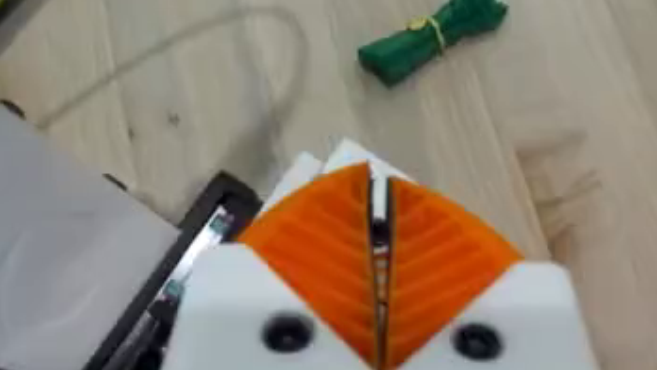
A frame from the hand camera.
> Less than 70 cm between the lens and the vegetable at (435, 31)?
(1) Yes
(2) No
(1)
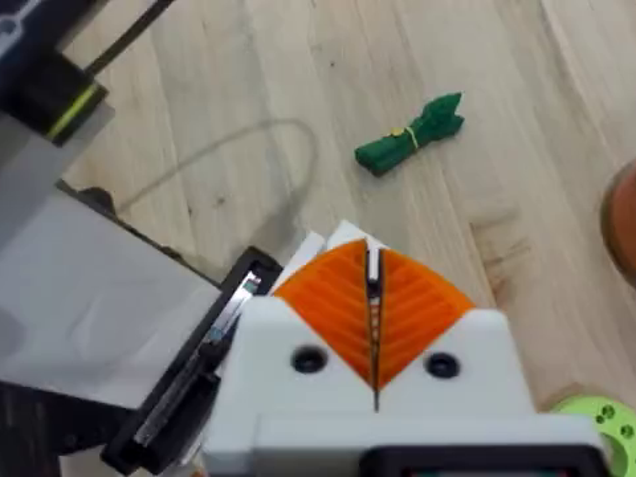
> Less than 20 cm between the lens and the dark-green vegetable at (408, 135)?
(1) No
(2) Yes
(1)
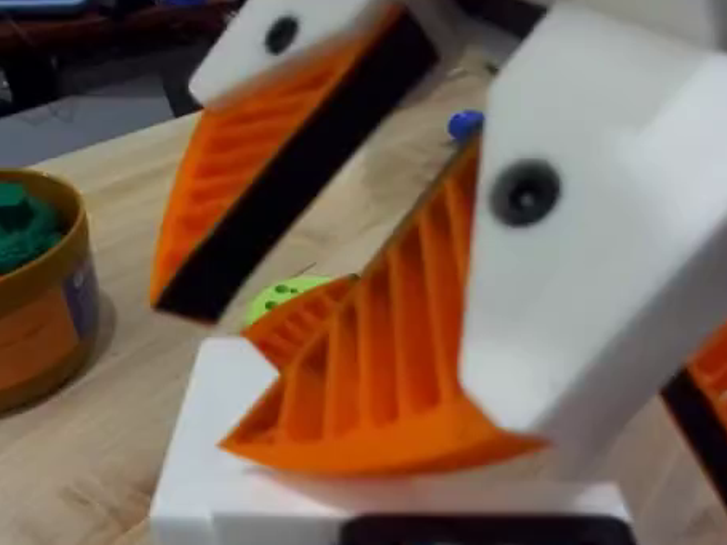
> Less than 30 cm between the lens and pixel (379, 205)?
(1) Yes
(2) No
(2)
